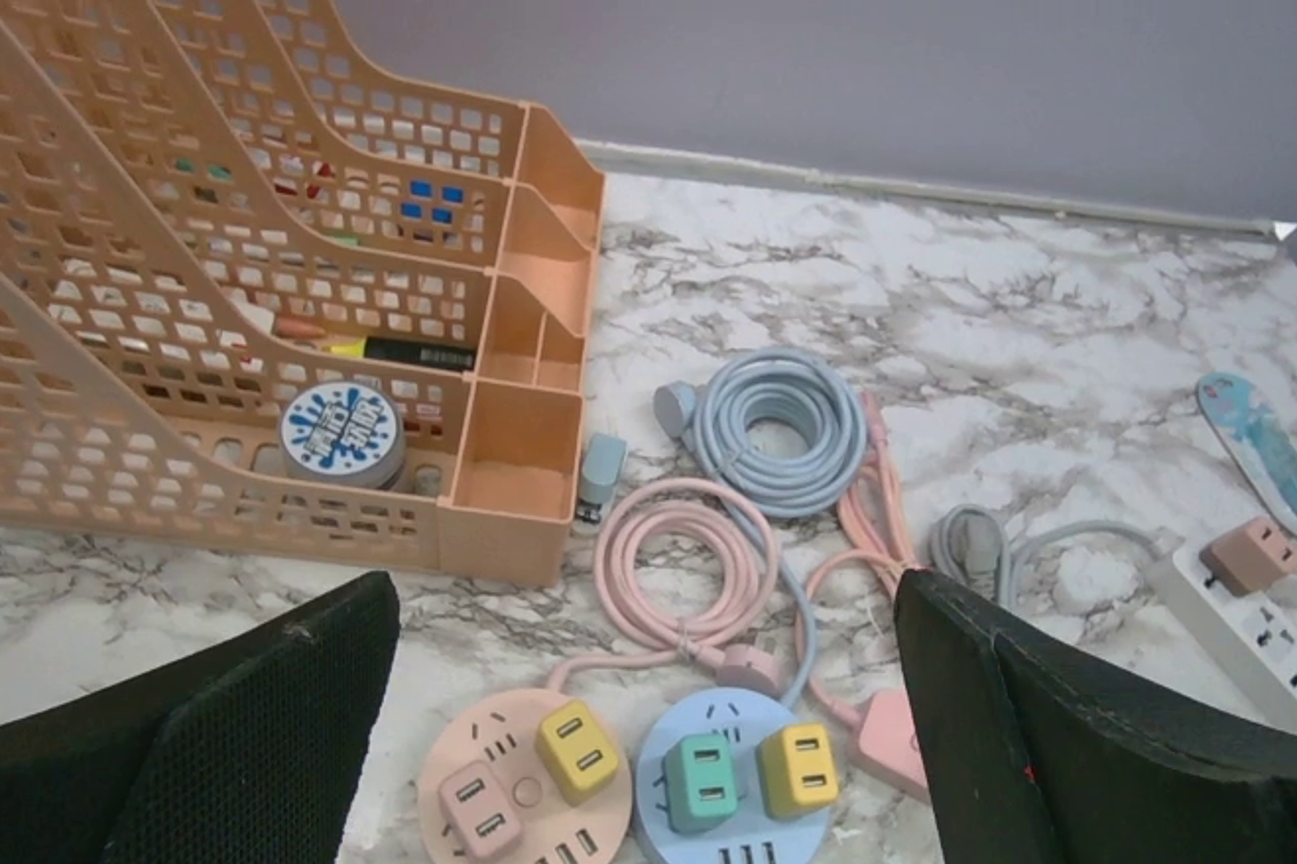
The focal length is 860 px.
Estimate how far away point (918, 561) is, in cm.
58.8
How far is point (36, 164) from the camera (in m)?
0.383
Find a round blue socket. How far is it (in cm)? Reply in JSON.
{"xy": [735, 861], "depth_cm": 43.8}
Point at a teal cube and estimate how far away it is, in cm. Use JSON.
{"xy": [701, 788], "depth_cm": 40.7}
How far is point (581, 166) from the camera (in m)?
0.639
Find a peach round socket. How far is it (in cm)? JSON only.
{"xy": [544, 855], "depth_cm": 41.9}
